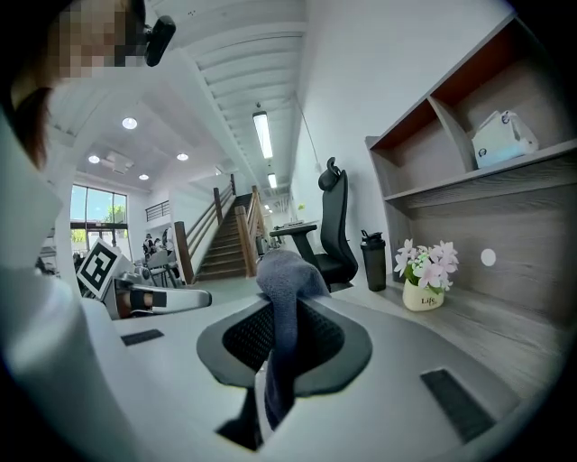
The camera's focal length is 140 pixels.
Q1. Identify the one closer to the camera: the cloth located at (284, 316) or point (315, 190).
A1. The cloth located at (284, 316).

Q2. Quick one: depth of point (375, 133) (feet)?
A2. 1.7 feet.

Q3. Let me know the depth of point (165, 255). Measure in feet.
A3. 7.1 feet.

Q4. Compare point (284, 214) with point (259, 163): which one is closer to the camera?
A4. Point (259, 163).

